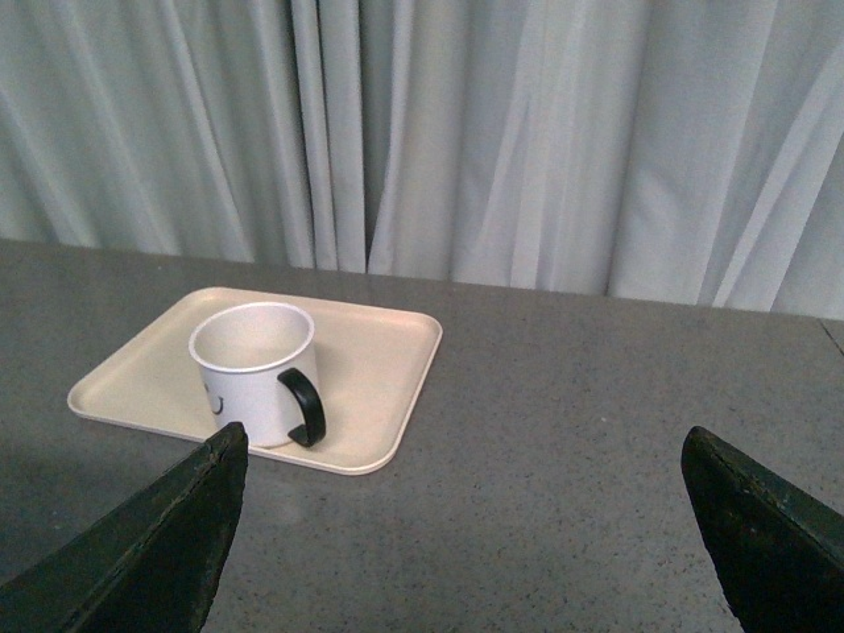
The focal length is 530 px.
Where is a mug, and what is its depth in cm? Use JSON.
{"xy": [253, 350], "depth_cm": 45.4}
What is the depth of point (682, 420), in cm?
43.9
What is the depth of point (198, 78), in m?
0.575
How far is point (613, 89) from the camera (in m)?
0.504
